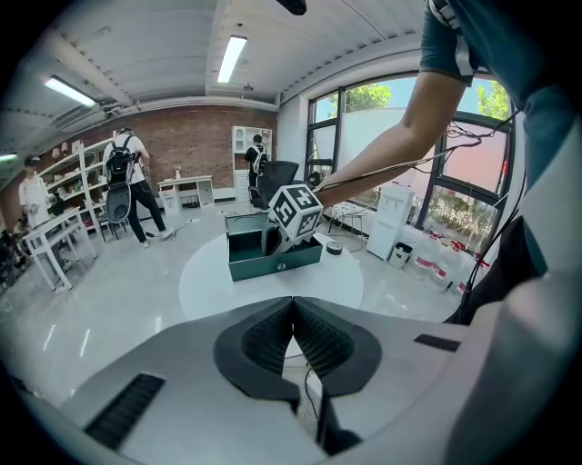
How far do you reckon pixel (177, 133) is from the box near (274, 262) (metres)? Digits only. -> 4.41
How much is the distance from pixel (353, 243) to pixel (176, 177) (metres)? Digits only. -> 4.31
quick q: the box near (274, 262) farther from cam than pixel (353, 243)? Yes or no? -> no
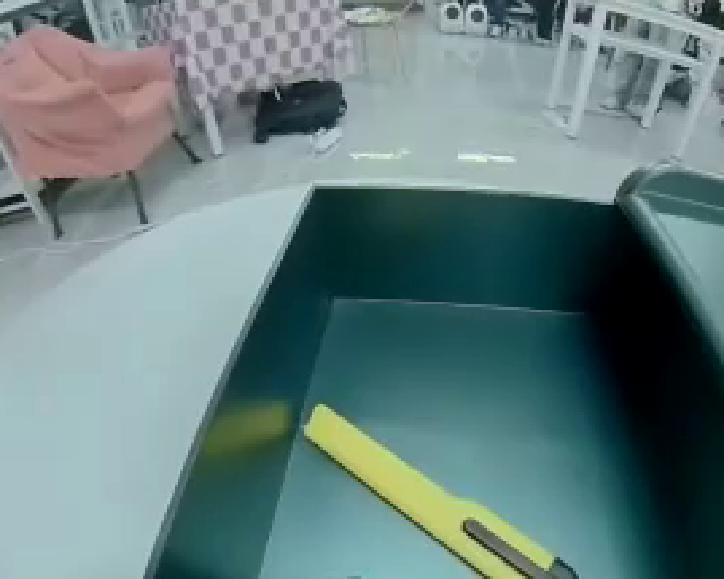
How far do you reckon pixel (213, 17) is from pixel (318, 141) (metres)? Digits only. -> 0.82
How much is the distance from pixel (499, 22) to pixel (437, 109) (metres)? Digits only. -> 4.19
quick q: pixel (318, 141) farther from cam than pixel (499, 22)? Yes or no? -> no
